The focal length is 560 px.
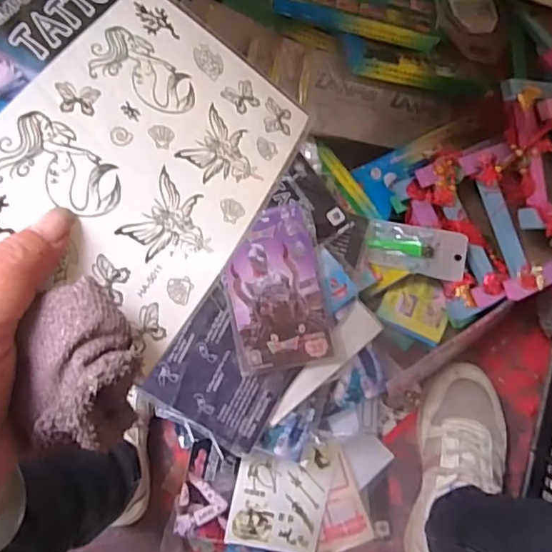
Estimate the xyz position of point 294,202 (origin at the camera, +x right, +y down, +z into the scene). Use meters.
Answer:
(0.018, -0.082, 0.607)

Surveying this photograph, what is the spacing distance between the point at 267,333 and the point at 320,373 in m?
0.073

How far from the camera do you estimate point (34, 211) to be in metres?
0.207

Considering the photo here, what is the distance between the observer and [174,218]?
0.768 feet

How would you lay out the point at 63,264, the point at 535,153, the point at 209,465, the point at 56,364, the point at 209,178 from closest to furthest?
1. the point at 56,364
2. the point at 63,264
3. the point at 209,178
4. the point at 535,153
5. the point at 209,465

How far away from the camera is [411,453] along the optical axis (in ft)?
2.387

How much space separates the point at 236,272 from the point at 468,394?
0.302m

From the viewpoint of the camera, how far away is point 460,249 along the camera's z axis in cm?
60.0

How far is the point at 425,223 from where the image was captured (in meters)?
0.624

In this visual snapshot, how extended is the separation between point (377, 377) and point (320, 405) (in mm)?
69

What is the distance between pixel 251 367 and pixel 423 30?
1.350 feet

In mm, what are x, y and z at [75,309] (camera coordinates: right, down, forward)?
(-72, 12, 193)

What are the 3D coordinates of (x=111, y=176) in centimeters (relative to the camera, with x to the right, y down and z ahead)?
(-7.0, -4.2, 22.3)

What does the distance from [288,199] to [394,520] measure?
40.8 centimetres

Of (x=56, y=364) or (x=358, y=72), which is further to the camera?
(x=358, y=72)

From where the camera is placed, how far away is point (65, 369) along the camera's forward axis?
0.626ft

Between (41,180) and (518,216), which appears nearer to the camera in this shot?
(41,180)

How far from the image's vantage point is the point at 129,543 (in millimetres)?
717

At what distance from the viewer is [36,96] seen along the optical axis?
8.33 inches

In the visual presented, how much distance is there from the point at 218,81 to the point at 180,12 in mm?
43

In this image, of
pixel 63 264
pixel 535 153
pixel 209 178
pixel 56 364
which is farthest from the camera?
pixel 535 153

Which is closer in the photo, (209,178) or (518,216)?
(209,178)

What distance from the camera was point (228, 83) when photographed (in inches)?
10.49
